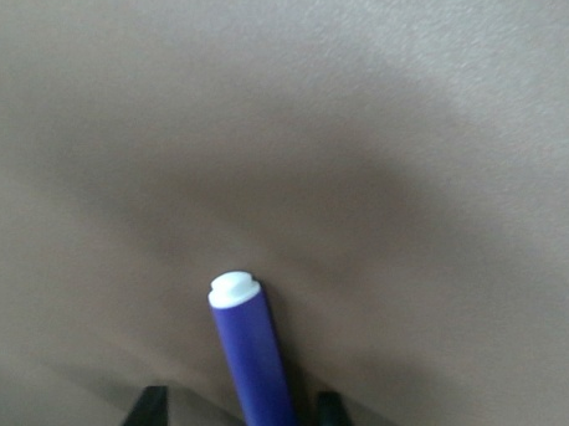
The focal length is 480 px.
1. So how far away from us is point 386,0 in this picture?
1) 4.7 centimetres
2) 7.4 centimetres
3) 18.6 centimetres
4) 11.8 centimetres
4)
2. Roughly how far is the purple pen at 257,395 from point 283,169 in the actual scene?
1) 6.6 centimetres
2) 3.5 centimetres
1)
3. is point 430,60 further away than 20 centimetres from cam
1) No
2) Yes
1)
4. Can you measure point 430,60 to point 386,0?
1.8 centimetres
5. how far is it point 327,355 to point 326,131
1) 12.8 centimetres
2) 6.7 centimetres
2)
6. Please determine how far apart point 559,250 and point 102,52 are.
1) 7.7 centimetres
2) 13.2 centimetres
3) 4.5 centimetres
2)
